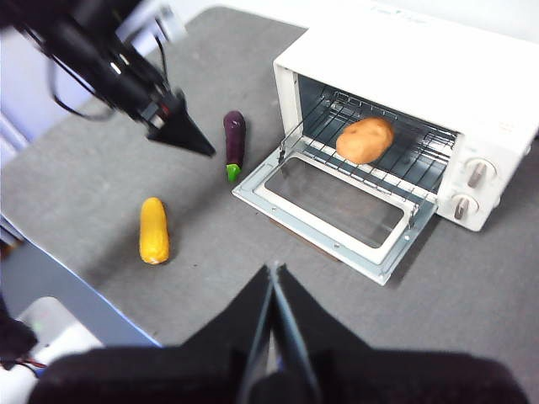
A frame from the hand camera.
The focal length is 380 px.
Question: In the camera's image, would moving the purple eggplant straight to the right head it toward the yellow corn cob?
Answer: no

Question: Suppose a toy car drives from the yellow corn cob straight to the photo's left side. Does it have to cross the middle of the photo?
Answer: no

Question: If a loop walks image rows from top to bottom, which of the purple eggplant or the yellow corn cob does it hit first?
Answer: the purple eggplant

